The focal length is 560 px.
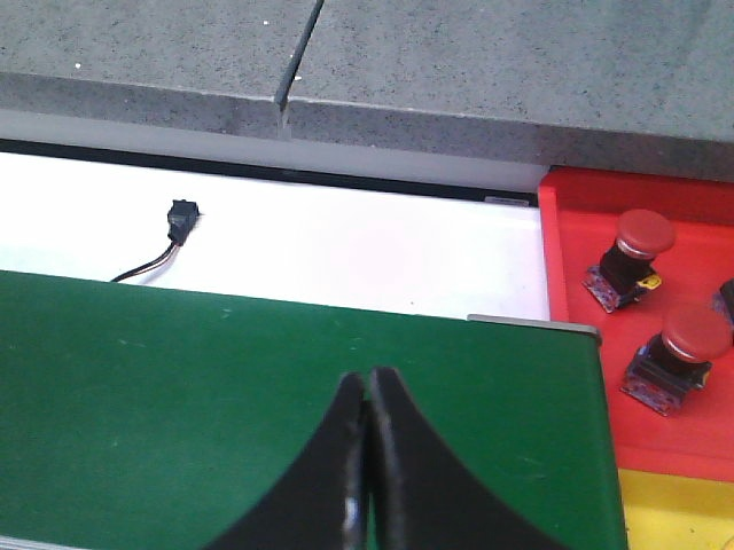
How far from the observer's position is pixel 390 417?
91 mm

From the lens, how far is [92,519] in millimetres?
268

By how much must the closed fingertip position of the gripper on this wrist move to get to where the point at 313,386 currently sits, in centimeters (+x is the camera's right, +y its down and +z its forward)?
(-3.0, 3.7, 19.4)

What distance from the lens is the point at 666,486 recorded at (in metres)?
0.324

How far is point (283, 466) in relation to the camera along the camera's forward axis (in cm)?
28.4

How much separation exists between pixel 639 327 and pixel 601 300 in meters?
0.031

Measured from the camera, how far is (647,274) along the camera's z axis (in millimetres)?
395

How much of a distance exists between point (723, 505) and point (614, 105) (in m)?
0.280

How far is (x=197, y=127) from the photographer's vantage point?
0.466 metres

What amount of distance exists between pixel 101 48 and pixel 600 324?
1.487 feet

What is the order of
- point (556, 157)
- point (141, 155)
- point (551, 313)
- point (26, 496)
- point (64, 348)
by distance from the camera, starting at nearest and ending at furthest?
point (26, 496), point (64, 348), point (551, 313), point (556, 157), point (141, 155)

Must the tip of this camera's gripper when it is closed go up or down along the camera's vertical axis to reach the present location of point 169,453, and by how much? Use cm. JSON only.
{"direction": "down", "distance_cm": 6.5}

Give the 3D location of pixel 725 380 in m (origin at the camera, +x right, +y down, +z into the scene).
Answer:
(0.246, 0.081, 0.388)

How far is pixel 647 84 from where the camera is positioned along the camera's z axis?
1.479 feet

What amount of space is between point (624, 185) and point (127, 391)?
1.286 feet

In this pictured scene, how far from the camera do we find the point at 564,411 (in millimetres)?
304

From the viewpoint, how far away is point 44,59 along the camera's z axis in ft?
1.515

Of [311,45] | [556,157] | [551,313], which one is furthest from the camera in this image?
[311,45]

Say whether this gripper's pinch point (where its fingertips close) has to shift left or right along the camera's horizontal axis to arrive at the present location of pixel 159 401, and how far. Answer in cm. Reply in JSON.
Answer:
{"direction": "left", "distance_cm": 11.2}

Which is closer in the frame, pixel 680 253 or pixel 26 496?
pixel 26 496

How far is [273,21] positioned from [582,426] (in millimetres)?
414

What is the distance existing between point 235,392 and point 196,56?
0.295 meters

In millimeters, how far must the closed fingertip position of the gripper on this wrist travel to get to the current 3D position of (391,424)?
29

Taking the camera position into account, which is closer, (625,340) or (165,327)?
(165,327)

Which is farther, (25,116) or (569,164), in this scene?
(25,116)

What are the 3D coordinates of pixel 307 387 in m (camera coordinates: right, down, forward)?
(-0.031, 0.069, 0.310)

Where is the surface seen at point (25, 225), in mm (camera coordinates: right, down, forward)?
(-281, -31, 474)
